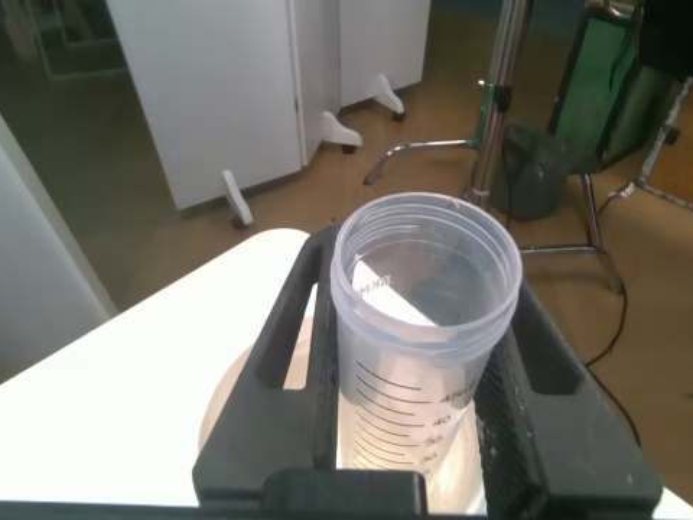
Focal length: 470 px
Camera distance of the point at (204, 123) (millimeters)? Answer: around 1221mm
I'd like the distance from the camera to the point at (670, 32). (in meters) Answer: around 1.057m
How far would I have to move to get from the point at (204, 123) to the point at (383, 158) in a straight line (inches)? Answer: around 22.0in
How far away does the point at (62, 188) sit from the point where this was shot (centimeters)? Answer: around 149.8cm
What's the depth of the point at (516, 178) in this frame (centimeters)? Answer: around 130.0cm
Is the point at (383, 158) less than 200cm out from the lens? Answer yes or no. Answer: yes
